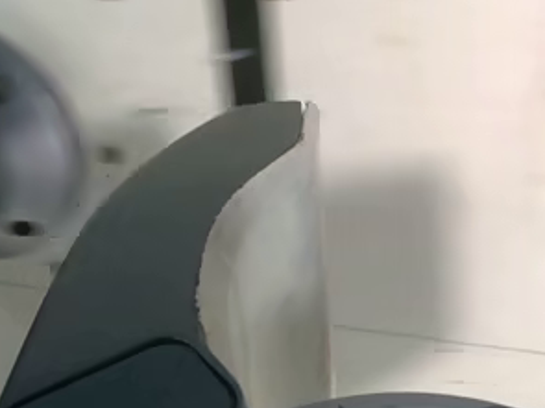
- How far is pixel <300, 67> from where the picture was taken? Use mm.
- 253 millimeters
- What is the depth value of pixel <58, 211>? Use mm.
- 306 millimeters
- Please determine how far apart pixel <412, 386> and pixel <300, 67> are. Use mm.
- 147 millimeters
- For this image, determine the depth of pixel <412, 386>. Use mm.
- 309 millimeters
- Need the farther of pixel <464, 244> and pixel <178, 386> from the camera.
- pixel <464, 244>
